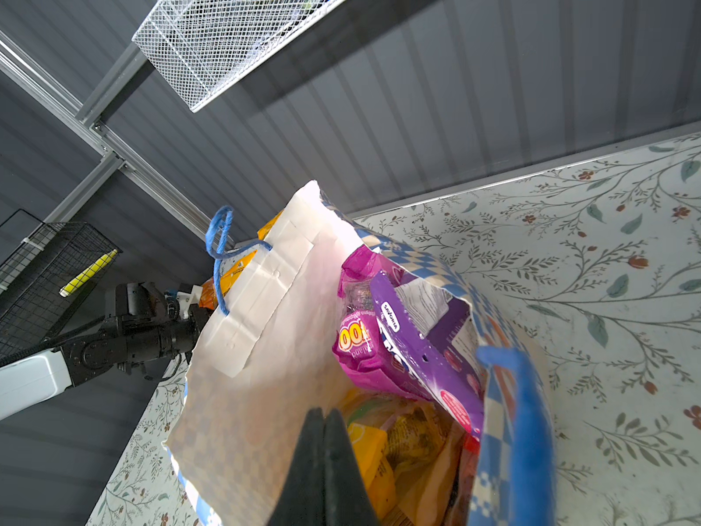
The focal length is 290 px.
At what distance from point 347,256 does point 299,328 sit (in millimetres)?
88

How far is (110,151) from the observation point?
66.8 centimetres

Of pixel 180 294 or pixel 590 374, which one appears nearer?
pixel 590 374

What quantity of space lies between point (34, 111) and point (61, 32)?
0.617 feet

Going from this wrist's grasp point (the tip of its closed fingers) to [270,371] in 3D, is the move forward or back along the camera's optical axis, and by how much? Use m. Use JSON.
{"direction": "forward", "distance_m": 0.184}

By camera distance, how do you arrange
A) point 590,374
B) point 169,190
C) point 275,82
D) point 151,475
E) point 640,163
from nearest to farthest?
point 590,374 < point 640,163 < point 275,82 < point 151,475 < point 169,190

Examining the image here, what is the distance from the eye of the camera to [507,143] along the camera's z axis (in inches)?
20.15

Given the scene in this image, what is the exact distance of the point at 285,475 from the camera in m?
0.234

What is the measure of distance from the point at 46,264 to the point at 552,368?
2.871 ft

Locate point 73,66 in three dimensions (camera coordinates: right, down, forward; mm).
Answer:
(-570, -379, 547)

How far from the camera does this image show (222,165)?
26.91 inches

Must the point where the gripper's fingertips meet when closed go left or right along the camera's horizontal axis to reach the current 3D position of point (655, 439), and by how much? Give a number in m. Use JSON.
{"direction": "right", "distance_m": 0.270}

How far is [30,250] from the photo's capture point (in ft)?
1.755

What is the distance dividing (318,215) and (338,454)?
25.4 cm

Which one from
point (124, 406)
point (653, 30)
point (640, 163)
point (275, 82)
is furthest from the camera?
point (124, 406)

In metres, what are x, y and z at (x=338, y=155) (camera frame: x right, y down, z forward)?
(-0.029, -0.205, 0.598)

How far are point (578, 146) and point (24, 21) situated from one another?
1002 mm

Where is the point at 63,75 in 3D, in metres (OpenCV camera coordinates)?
(-0.614, -0.376, 0.567)

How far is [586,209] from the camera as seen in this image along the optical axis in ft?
1.385

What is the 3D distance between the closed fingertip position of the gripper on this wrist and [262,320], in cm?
20.2

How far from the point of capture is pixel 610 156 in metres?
0.451

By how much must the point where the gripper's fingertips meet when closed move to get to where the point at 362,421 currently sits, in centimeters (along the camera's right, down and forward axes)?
(1.9, 8.5, 17.5)

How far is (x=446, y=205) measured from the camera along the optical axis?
0.550 metres

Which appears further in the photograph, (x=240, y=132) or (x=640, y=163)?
(x=240, y=132)

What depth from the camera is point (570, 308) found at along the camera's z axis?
1.209ft

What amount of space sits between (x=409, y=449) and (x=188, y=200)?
833 mm

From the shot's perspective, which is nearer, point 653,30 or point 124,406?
point 653,30
